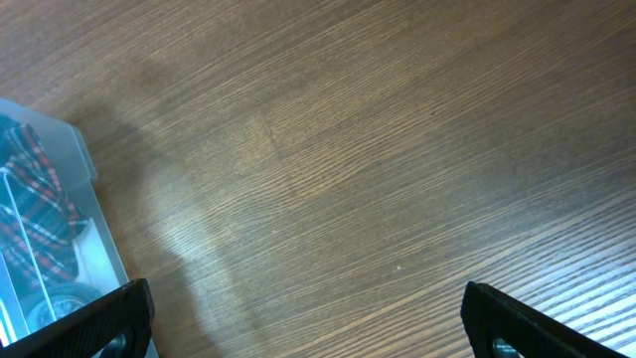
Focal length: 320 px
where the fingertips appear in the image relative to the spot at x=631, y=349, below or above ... above
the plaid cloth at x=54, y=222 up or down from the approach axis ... down
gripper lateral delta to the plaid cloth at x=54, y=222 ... left by 22.9 centimeters
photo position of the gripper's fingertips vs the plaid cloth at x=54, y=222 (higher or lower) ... lower
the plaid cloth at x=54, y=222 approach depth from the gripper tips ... 16.4 centimeters
